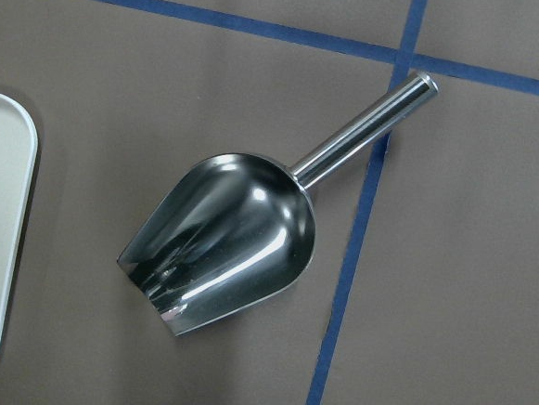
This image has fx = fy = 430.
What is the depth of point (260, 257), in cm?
28.2
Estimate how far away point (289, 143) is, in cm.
30.2
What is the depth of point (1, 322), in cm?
32.4
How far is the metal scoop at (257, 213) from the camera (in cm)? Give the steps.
Real size ≈ 23.0 cm
Edges: (149, 299), (428, 77)
Apparent size = √((428 - 149)² + (299 - 77)²) = 357 px
Distance = focal length · real size / apparent size = 430 · 23.0 / 357 = 27.7 cm
